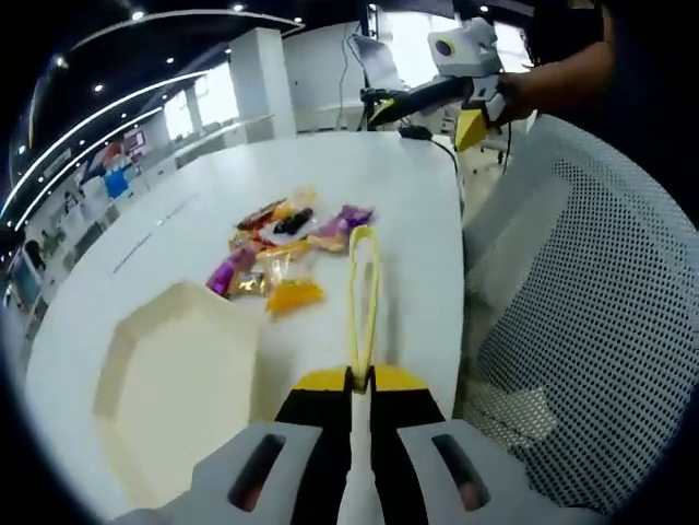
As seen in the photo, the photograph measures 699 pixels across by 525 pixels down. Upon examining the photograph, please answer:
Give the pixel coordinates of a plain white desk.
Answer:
(142, 235)

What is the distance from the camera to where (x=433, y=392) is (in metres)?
0.13

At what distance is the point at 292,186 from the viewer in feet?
1.25

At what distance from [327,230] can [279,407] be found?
0.577ft

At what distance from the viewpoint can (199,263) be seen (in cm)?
25.2

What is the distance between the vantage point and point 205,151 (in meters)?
2.24

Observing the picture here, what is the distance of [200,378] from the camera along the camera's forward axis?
5.40 inches

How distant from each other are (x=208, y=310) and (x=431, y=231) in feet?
0.81

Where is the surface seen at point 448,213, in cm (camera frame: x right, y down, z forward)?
(11.8, -6.8, 27.8)

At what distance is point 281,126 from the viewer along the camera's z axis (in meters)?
3.51

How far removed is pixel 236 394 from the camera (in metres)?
0.13

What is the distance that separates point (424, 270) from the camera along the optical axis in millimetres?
211

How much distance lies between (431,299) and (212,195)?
49.3 cm

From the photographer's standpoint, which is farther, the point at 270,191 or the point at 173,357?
the point at 270,191

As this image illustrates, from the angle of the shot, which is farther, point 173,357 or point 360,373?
point 173,357

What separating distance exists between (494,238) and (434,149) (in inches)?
14.64

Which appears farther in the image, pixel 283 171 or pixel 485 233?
pixel 283 171

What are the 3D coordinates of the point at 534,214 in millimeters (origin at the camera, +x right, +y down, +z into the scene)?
(166, -48, 165)
